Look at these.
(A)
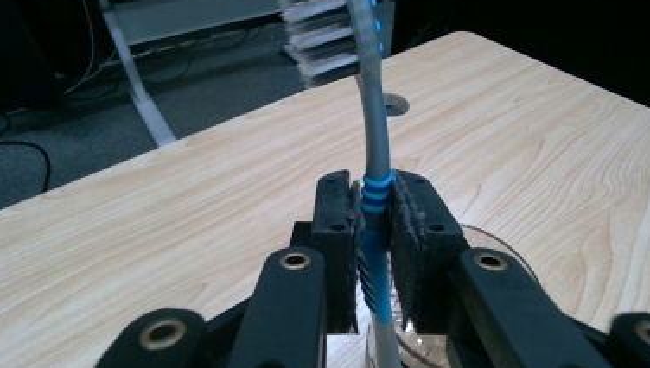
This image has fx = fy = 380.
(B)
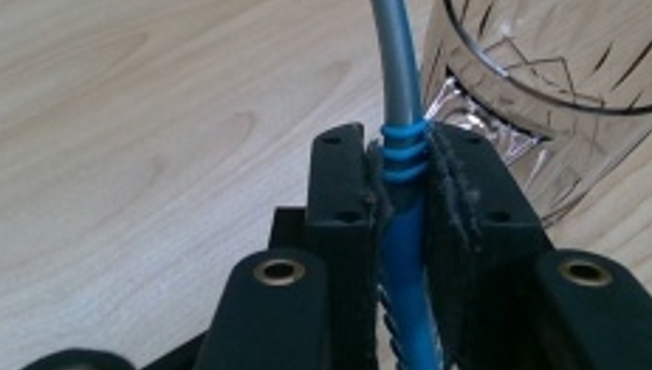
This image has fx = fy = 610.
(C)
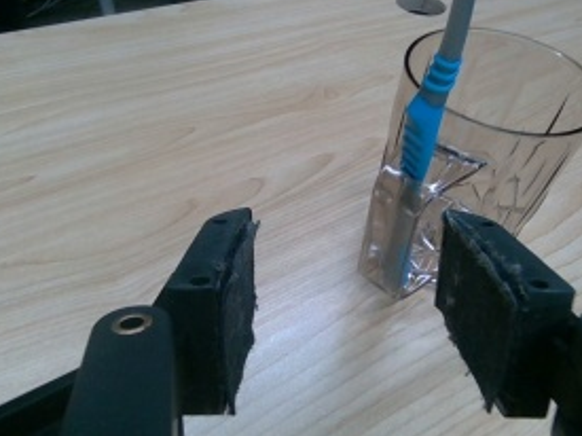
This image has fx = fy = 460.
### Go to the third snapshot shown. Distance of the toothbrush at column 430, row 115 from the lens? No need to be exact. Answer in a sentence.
The camera is separated from the toothbrush at column 430, row 115 by 14 centimeters.

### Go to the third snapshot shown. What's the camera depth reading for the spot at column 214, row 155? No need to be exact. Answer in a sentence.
The depth of the spot at column 214, row 155 is 29 centimeters.

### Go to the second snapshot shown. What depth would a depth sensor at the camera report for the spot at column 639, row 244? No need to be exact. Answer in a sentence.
Relative to the camera, the spot at column 639, row 244 sits at a depth of 24 centimeters.

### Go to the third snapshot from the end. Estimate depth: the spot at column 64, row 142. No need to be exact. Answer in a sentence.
The depth at the spot at column 64, row 142 is 140 centimeters.

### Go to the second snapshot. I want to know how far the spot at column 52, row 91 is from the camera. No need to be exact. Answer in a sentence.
The spot at column 52, row 91 lies at roughly 26 centimeters from the camera.

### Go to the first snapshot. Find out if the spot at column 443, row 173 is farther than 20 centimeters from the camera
yes

